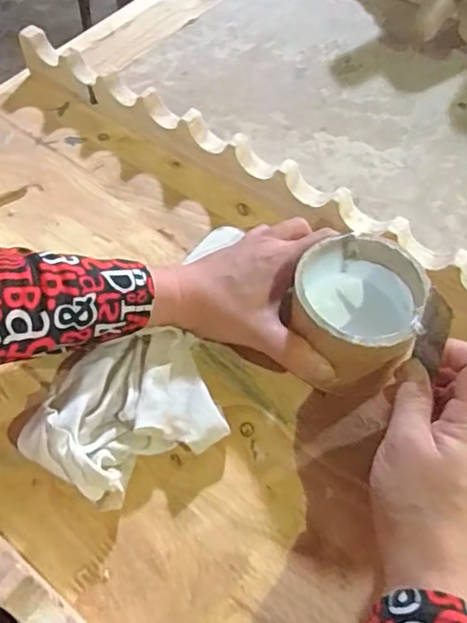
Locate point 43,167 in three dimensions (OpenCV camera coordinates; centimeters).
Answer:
(-17.6, -13.4, 52.3)

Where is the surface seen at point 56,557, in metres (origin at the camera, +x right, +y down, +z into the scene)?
(-0.105, 0.143, 0.364)

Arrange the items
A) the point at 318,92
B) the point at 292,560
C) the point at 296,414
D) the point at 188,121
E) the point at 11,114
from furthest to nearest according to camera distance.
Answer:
the point at 318,92 > the point at 11,114 > the point at 188,121 > the point at 296,414 > the point at 292,560

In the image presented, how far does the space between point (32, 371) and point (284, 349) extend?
0.183 meters

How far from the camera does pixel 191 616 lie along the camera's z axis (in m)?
0.352

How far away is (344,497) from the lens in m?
0.385

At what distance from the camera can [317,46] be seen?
65.6 cm

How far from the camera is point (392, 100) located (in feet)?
2.012

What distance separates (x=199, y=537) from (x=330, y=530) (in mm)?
80

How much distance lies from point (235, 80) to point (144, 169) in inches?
7.13

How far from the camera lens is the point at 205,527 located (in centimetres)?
37.4

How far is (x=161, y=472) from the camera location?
0.391m

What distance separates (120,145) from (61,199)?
81 millimetres

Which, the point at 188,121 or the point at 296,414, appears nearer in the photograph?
the point at 296,414

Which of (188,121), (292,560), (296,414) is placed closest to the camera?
(292,560)

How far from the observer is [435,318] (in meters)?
0.347

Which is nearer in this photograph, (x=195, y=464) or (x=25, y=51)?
(x=195, y=464)

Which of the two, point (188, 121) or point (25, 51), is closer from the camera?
point (188, 121)

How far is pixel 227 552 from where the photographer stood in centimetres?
36.7

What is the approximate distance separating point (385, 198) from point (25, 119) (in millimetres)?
360

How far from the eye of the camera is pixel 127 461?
388 millimetres

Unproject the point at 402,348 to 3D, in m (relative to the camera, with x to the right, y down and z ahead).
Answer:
(0.105, 0.021, 0.371)

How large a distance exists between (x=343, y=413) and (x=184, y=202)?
0.224 meters
